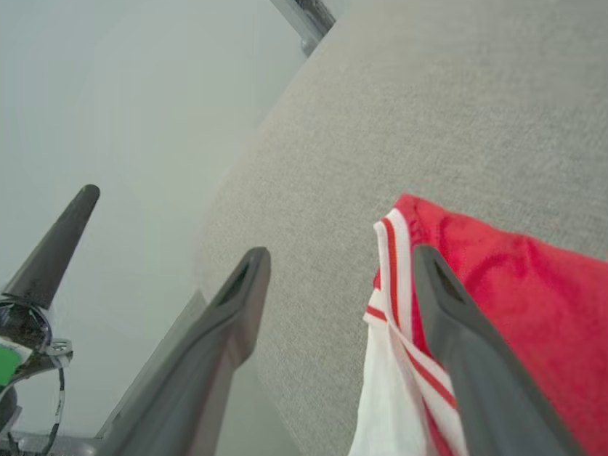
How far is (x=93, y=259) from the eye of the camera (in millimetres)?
855

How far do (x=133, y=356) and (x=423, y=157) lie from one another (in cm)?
98.9

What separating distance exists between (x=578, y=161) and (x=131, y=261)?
93.6cm

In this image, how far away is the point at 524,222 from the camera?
182mm

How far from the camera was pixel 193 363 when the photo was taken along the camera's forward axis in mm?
70

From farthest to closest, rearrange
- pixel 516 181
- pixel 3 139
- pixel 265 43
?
1. pixel 265 43
2. pixel 3 139
3. pixel 516 181

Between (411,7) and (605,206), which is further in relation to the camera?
(411,7)

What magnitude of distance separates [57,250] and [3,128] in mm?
659

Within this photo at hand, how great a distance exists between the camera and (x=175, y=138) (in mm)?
863

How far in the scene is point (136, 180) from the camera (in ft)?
2.836

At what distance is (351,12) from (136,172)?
2.016 feet

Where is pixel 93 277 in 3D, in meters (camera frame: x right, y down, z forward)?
(-0.498, 0.118, 0.875)

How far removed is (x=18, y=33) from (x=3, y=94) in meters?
0.116

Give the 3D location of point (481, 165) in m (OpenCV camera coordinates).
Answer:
(0.111, -0.038, 0.215)

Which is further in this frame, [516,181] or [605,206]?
[516,181]

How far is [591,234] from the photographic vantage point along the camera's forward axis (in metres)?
0.157

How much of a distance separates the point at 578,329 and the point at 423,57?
0.862ft

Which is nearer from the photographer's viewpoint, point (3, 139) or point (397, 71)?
point (397, 71)

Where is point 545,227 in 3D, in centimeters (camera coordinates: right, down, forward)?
(12.2, 0.0, 17.3)

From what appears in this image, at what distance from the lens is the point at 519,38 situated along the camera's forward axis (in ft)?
0.792

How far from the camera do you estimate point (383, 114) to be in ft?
1.012

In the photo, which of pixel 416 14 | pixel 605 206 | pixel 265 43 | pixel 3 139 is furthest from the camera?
pixel 265 43

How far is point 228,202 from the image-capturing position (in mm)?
465
